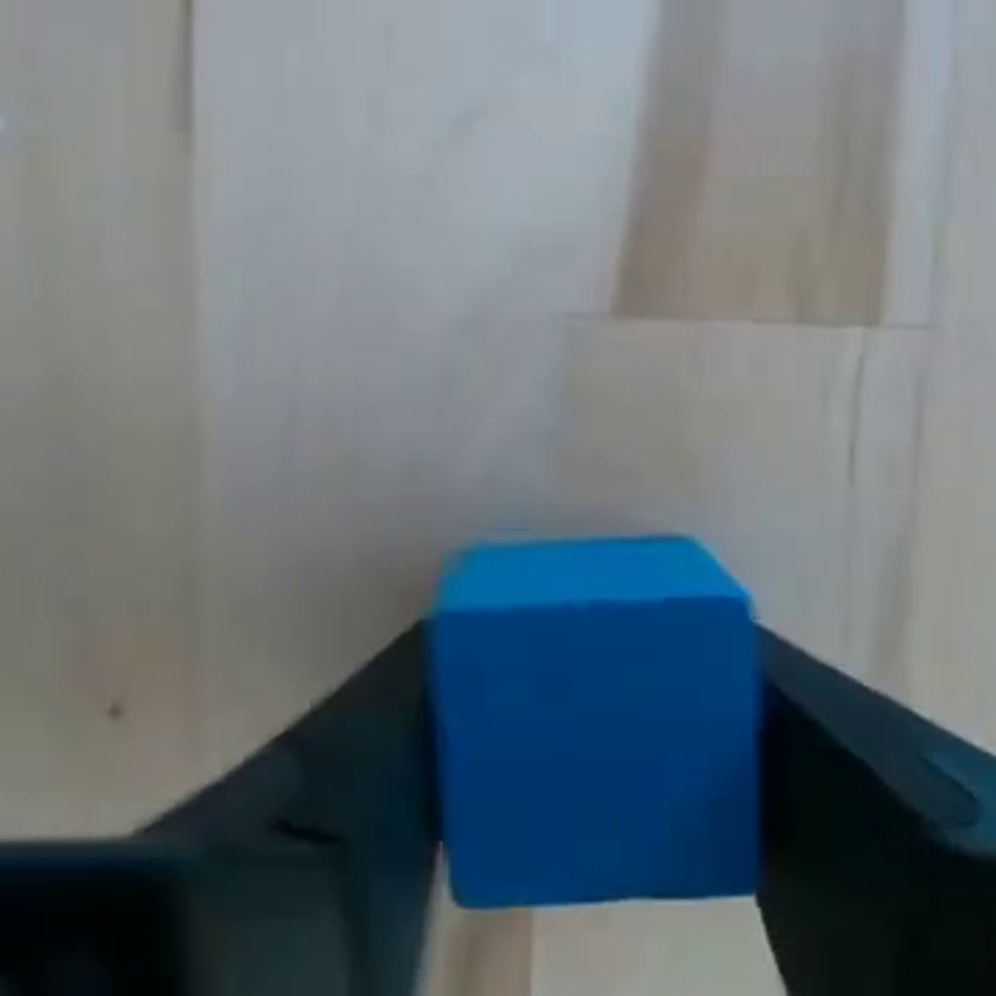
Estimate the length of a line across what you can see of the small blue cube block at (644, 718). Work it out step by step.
Actual size ≈ 2.8 cm
Opposite edges: (438, 728), (758, 713)
Apparent size = √((758 − 438)² + (728 − 713)²) = 320 px
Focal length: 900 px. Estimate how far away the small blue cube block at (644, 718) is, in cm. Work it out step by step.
Distance from the camera = focal length × actual size / apparent size = 900 × 2.8 / 320 = 7.9 cm
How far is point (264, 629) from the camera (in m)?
0.11
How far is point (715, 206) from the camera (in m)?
0.10
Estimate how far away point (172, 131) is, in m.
0.10
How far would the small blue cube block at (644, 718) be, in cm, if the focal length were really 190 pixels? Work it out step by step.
Distance from the camera = focal length × actual size / apparent size = 190 × 2.8 / 320 = 1.7 cm
